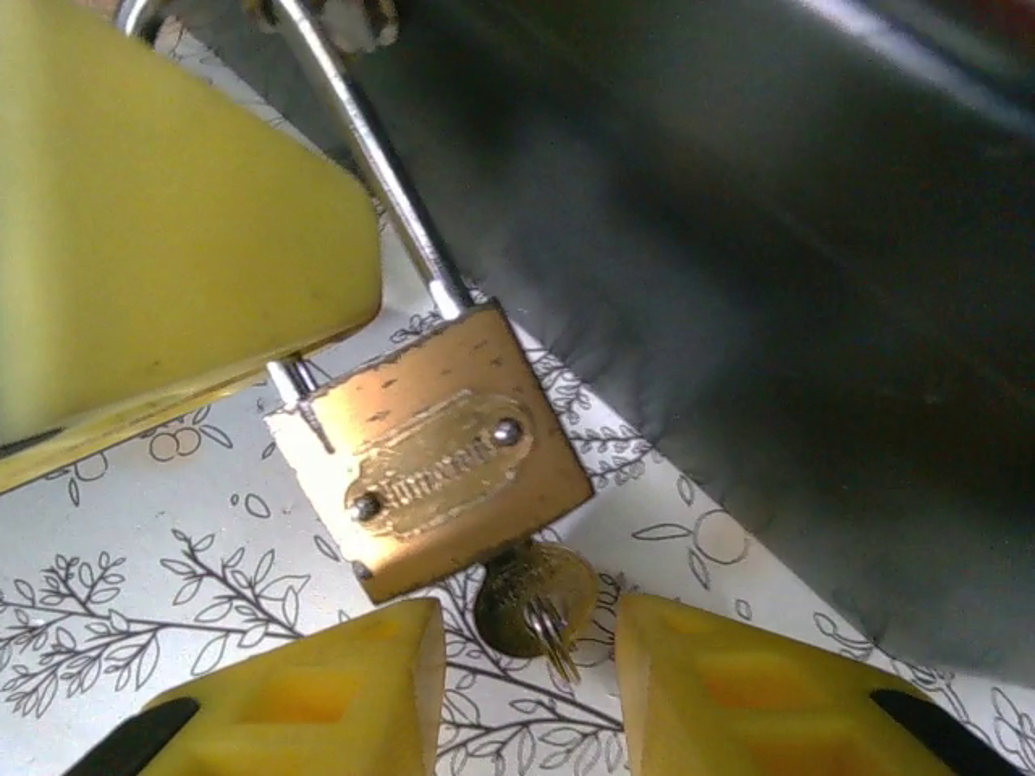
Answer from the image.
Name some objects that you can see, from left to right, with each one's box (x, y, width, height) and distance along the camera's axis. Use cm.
1. yellow plastic object: [0, 0, 380, 491], 5.0 cm
2. black leather object: [181, 0, 854, 684], 5.0 cm
3. brass padlock: [267, 302, 325, 301], 6.9 cm

